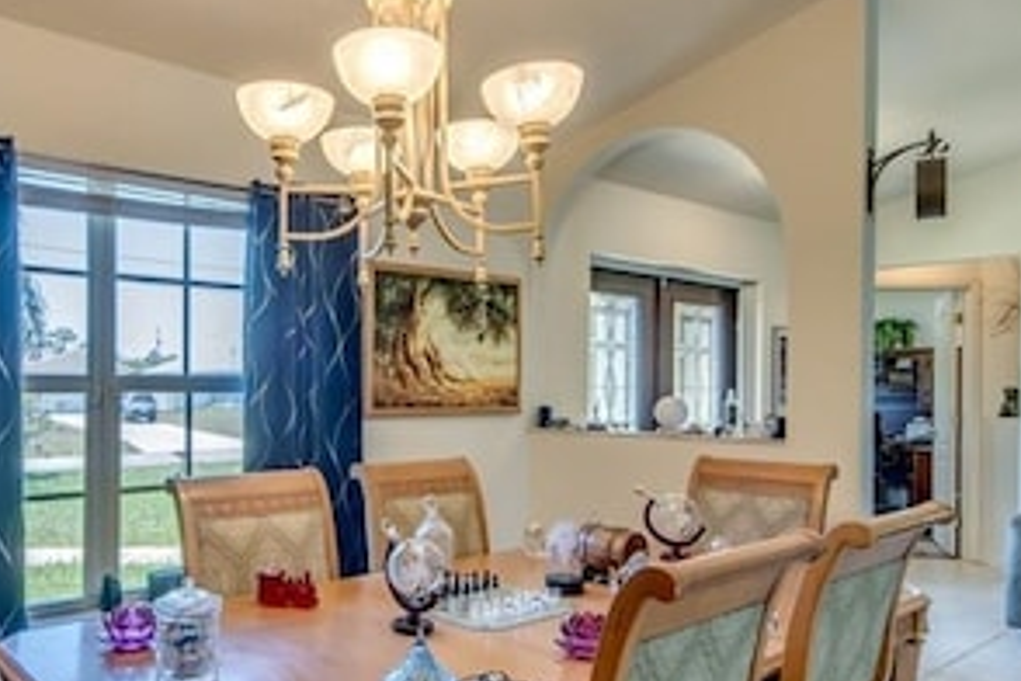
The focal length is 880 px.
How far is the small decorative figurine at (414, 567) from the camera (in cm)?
185.1
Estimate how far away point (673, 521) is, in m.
2.346
